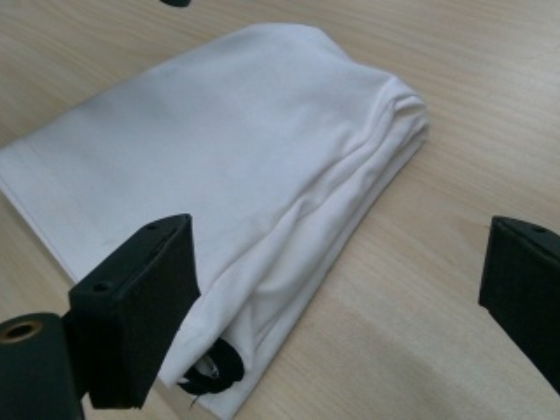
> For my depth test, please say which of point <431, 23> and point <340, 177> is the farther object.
Point <431, 23>.
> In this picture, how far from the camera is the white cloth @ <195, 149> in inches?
7.6 inches.
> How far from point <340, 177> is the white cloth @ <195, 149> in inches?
2.9 inches.
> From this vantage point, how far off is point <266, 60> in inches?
8.0 inches.
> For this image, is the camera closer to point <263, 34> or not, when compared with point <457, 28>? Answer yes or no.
Yes.
